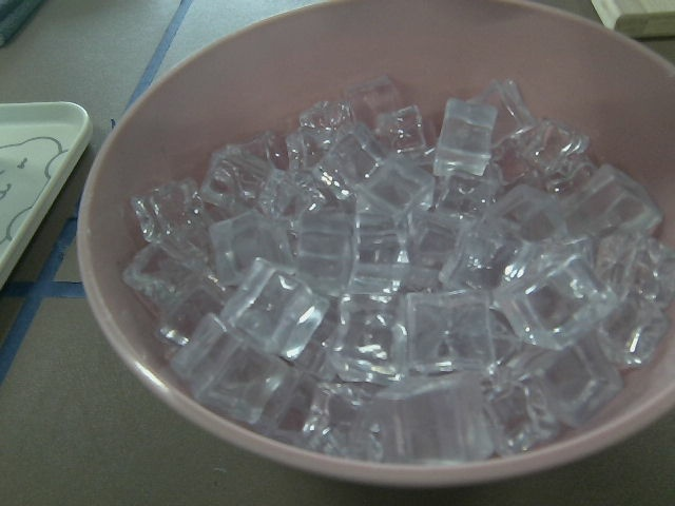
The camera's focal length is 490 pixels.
I need to know if the spot at [587, 227] is closer than 5 inches to the camera.
1. Yes
2. No
2. No
How much distance lies between the spot at [587, 227] and the spot at [306, 237], point to point?
1. 4.0 inches
2. 2.2 inches
3. 1.2 inches
1. 4.0 inches
What is the depth value of the spot at [285, 375]?
1. 1.6 inches
2. 10.4 inches
3. 5.6 inches
4. 3.0 inches
3. 5.6 inches
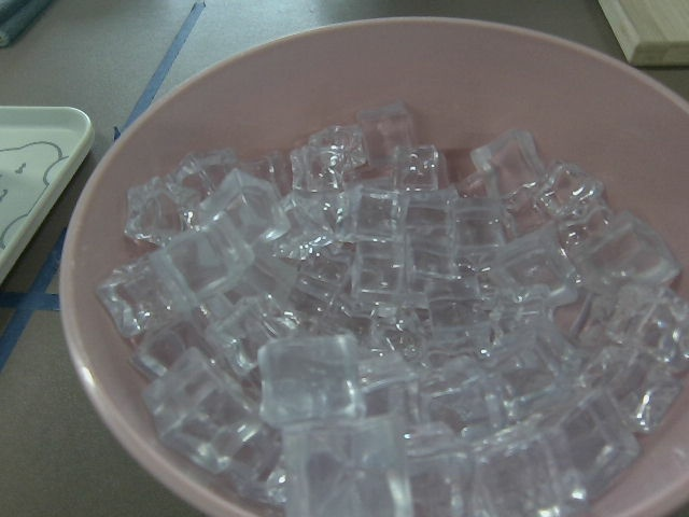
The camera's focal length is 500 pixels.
I need to know if the spot at [24, 203] is closer than 5.4 inches to the camera.
1. No
2. Yes
1. No
How much distance lies between the spot at [339, 333] and the spot at [47, 133], point to point?
1. 10.8 inches
2. 21.9 inches
3. 44.2 inches
4. 5.4 inches
1. 10.8 inches
What is the depth value of the spot at [615, 396]?
1. 5.5 inches
2. 8.8 inches
1. 5.5 inches
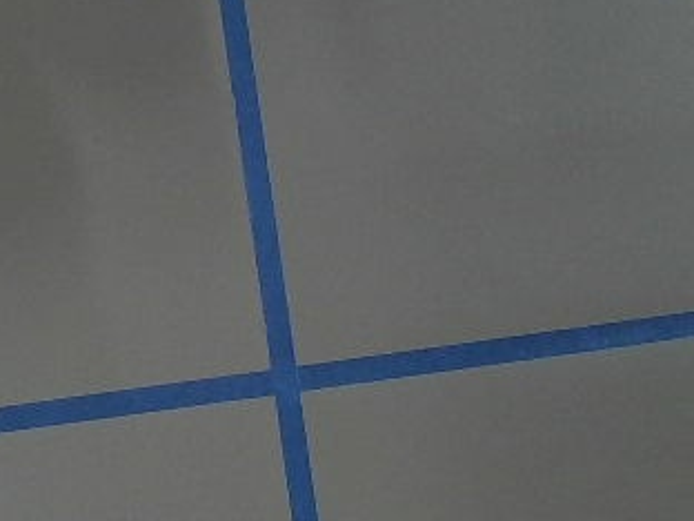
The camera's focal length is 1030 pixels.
I need to know if the spot at [14, 341] is closer than 27 inches to the camera.
1. Yes
2. No
1. Yes
How much distance lies between the spot at [606, 165] and the spot at [170, 486], point to point?
1. 4.0 inches
2. 8.3 inches
2. 8.3 inches
What is the depth value of the spot at [637, 426]?
1. 51.5 inches
2. 28.9 inches
3. 91.7 inches
4. 16.3 inches
4. 16.3 inches
